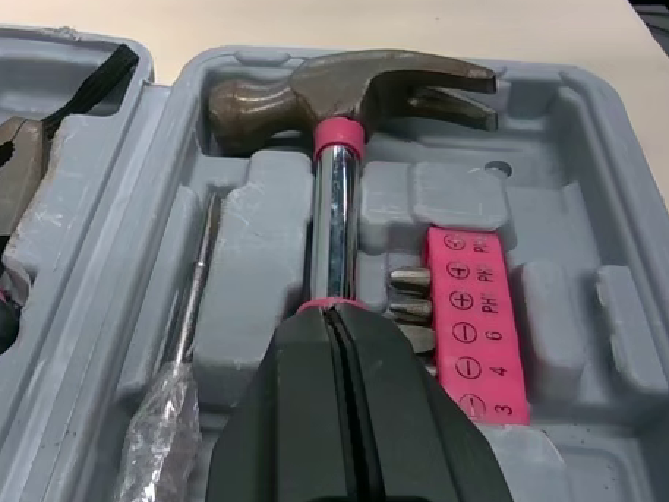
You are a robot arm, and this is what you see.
[INFO] breadth of the pink bit holder: 1.6 centimetres.
[INFO] viewer distance to the hammer: 13.2 centimetres.
